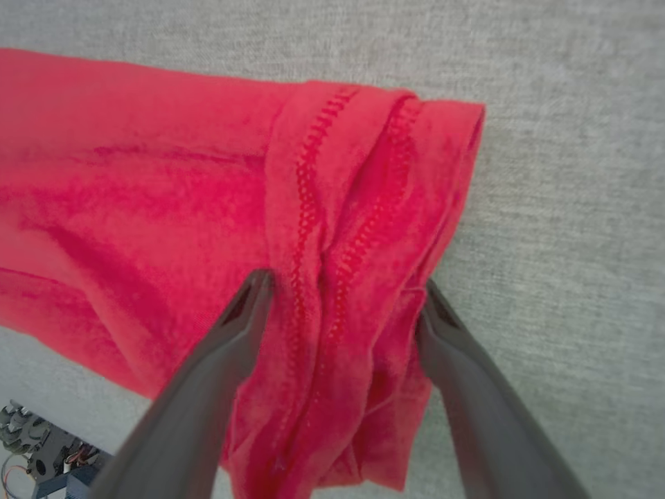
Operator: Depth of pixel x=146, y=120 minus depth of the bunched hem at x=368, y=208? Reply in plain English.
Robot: Seen from the camera, pixel x=146, y=120 lies further off than the bunched hem at x=368, y=208 by about 2.1 centimetres.
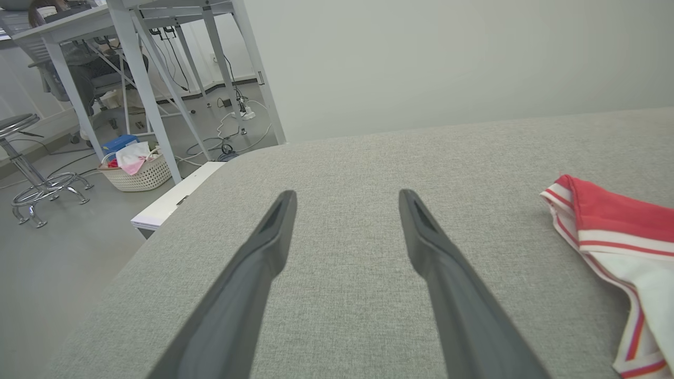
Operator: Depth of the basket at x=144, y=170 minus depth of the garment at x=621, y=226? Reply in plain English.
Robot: Seen from the camera, the basket at x=144, y=170 lies further off than the garment at x=621, y=226 by about 101.5 centimetres.
